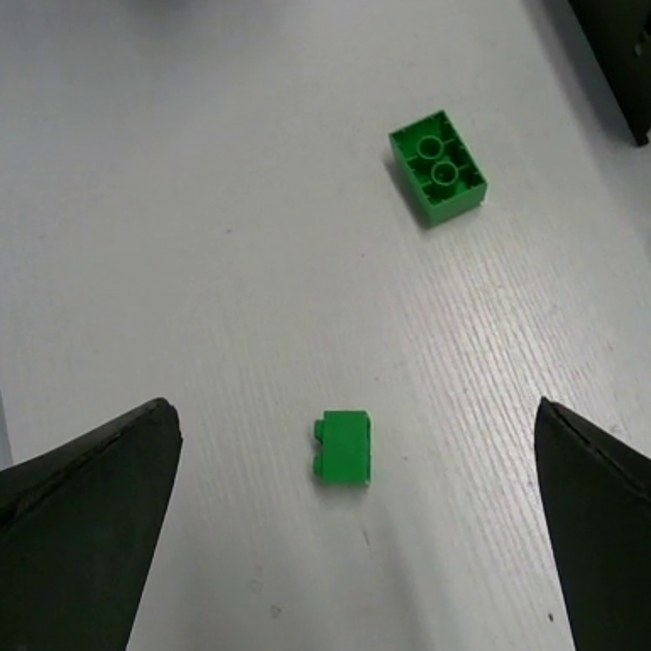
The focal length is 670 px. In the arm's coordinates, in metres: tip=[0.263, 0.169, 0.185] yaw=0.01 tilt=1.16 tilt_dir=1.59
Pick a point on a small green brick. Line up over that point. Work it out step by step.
Small green brick: at (342, 447)
Where the gripper would land: (379, 477)
Gap right in the image ≈ -0.015 m
Gap up in the image ≈ 0.010 m
Image right, in the arm's axes = (cos(yaw), sin(yaw)) = (cos(0.01), sin(0.01)) = (1.000, 0.010)
Image up, in the arm's axes = (-sin(yaw), cos(yaw)) = (-0.010, 1.000)
Move = gap right × image right + gap up × image up = -0.015 × (1.000, 0.010) + 0.010 × (-0.010, 1.000) = (-0.015, 0.010) m
Target = tip + move = (0.263, 0.169) + (-0.015, 0.010) = (0.248, 0.179) m
Length of the move = √((-0.015)² + 0.010²) = 0.018 m
Already lined up (within 0.02 m)? 0.018 < 0.02, so yes
